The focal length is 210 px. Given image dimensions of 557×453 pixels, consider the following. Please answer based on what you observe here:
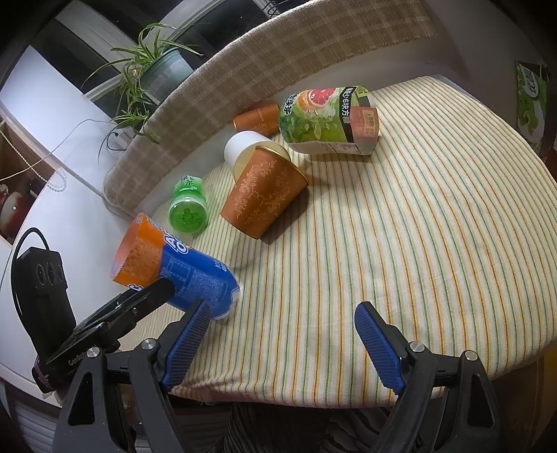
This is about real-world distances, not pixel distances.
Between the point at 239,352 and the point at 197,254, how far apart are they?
0.103m

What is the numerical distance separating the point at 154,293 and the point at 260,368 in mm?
111

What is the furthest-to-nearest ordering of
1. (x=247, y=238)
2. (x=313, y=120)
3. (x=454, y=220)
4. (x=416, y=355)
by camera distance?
(x=247, y=238)
(x=313, y=120)
(x=454, y=220)
(x=416, y=355)

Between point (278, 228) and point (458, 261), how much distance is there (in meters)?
0.184

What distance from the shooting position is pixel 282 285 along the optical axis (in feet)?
0.657

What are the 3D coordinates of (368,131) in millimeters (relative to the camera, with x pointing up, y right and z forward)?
(121, 97, 198)

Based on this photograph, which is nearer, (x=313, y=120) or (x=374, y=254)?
(x=374, y=254)

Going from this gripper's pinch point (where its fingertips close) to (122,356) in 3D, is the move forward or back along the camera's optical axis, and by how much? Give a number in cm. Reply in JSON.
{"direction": "back", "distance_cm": 7.0}

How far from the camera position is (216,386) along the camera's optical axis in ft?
0.585

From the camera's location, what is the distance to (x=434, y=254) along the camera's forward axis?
5.24 inches

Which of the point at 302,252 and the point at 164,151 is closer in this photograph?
the point at 302,252

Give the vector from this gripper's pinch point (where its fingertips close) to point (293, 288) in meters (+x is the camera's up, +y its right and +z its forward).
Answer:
(-0.006, 0.011, 0.063)

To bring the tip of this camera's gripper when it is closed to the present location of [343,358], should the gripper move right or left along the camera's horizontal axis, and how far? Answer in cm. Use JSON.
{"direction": "right", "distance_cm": 4.5}

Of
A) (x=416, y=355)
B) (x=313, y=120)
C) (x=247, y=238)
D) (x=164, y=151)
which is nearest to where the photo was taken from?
(x=416, y=355)

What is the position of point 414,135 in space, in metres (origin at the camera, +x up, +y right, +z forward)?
(0.124, 0.157, 0.192)

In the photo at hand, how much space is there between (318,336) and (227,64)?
419mm

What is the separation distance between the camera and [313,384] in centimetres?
13.7

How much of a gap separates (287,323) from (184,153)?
0.439m

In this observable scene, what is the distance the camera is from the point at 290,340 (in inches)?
6.59

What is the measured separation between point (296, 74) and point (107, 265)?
693mm

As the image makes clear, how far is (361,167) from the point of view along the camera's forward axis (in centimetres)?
21.5

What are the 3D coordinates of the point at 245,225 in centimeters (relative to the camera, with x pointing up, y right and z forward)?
(1.7, -3.5, 21.5)

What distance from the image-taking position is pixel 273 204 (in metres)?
0.214

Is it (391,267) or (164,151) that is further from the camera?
(164,151)

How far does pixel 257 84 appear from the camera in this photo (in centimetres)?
31.1

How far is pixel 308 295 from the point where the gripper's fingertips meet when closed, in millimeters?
57

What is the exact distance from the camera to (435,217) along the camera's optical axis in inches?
5.67
